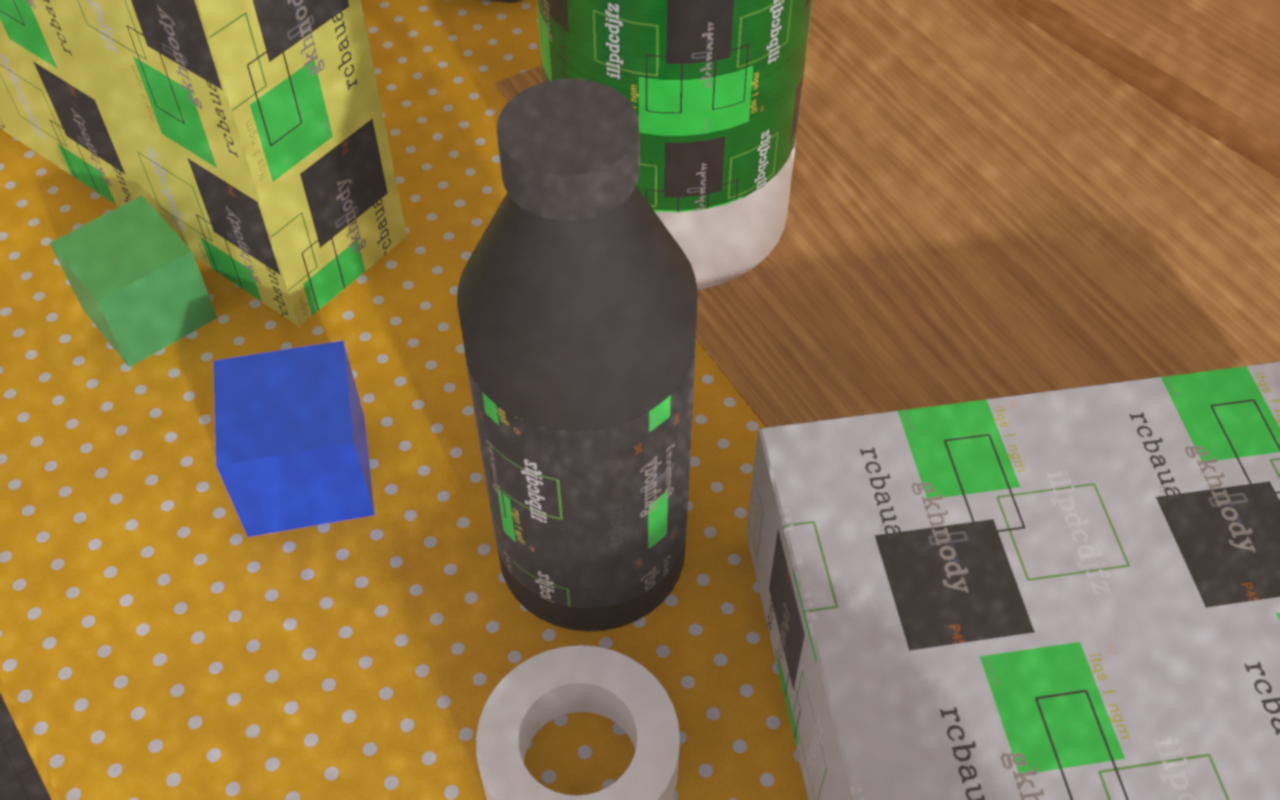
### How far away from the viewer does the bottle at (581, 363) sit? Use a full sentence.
The bottle at (581, 363) appears at a camera distance of 0.309 m.

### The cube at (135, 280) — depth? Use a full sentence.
From the viewpoint of this photo, the cube at (135, 280) is 0.447 m away.

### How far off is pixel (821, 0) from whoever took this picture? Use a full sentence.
Pixel (821, 0) lies at roughly 0.587 m from the camera.

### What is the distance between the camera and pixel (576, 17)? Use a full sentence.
Pixel (576, 17) is at a depth of 0.407 m.

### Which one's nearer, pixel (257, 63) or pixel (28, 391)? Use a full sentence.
Between pixel (28, 391) and pixel (257, 63), the nearer to the camera turns out to be pixel (257, 63).

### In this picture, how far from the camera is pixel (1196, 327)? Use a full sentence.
Pixel (1196, 327) lies at roughly 0.477 m from the camera.

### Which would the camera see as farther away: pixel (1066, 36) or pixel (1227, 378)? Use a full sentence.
In terms of distance to the camera, between pixel (1066, 36) and pixel (1227, 378) the larger belongs to pixel (1066, 36).

